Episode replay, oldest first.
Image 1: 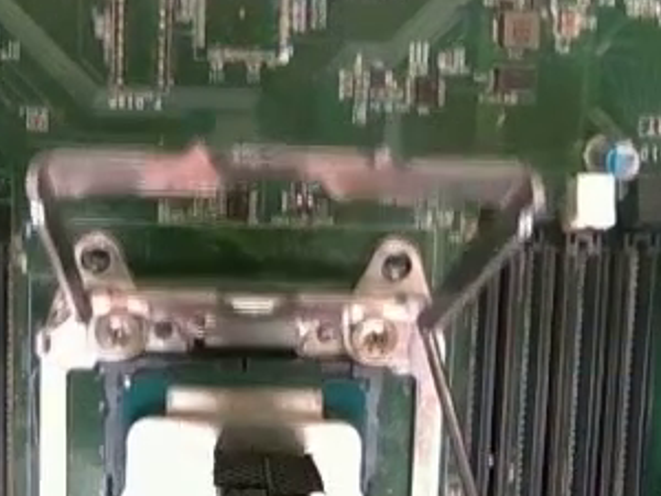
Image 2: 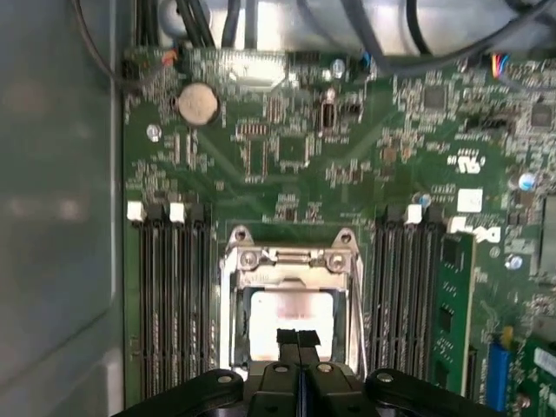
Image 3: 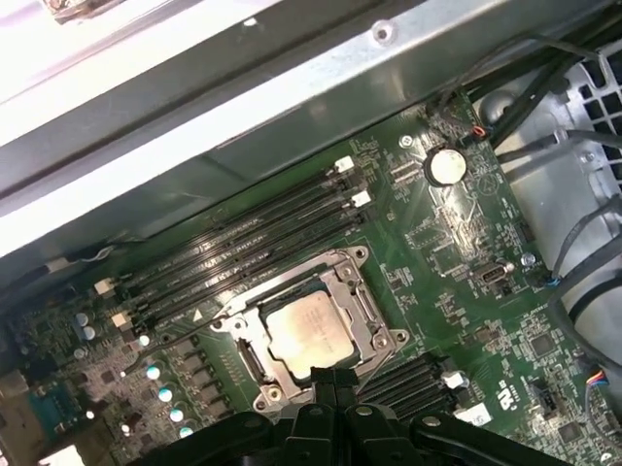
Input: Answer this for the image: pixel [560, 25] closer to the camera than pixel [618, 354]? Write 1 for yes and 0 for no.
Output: 1
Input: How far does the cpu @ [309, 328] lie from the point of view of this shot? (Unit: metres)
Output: 0.223 m.
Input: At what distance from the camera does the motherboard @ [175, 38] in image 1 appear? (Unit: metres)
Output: 0.156 m.
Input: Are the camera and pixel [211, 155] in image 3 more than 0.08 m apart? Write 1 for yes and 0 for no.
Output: 1
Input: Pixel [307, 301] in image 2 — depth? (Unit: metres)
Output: 0.180 m.
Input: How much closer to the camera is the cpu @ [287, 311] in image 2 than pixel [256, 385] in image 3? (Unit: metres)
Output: 0.053 m.
